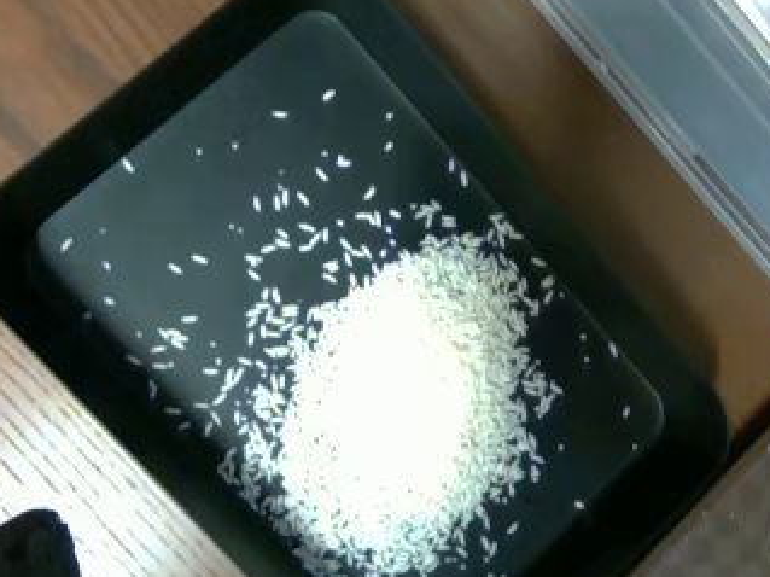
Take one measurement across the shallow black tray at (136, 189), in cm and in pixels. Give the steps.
Real size ~ 19.9 cm
Edges: (185, 505), (527, 179)
Size in pixels = sqrt((527 - 185)**2 + (505 - 179)**2) = 472 px
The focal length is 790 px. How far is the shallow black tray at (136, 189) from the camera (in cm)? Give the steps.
Depth = focal length * real size / size in pixels = 790 * 19.9 / 472 = 33.3 cm
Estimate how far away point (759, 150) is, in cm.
32.1
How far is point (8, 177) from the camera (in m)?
0.31
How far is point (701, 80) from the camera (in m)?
0.32
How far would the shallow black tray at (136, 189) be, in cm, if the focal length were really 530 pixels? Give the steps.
Depth = focal length * real size / size in pixels = 530 * 19.9 / 472 = 22.3 cm
